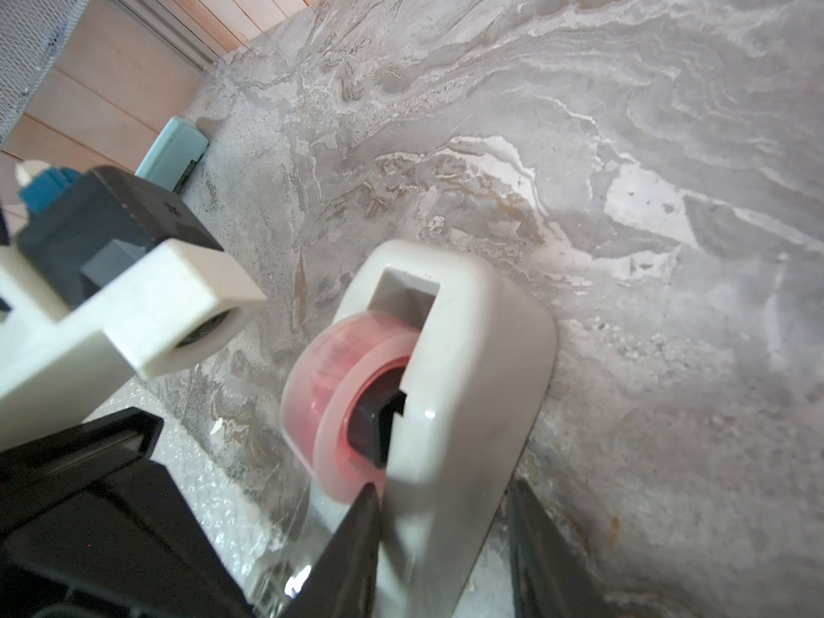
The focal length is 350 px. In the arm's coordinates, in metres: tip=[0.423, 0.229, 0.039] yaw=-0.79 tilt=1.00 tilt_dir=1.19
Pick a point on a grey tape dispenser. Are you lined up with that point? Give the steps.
Grey tape dispenser: pixel (456, 376)
Going straight down, the gripper lands at: (451, 503)
Offset right in the image: about 0.015 m
Offset up in the image: about 0.026 m
Image right, in the arm's axes = (cos(yaw), sin(yaw)) = (cos(-0.79), sin(-0.79)) = (0.704, -0.710)
Image up, in the arm's axes = (-sin(yaw), cos(yaw)) = (0.710, 0.704)
Move = offset right * image right + offset up * image up = 0.015 * (0.704, -0.710) + 0.026 * (0.710, 0.704) = (0.029, 0.008) m
New position = tip + move = (0.423, 0.229) + (0.029, 0.008) = (0.452, 0.237) m
Distance to move = sqrt(0.029^2 + 0.008^2) = 0.030 m
Lined up (within 0.02 m)? 0.030 >= 0.02, so no
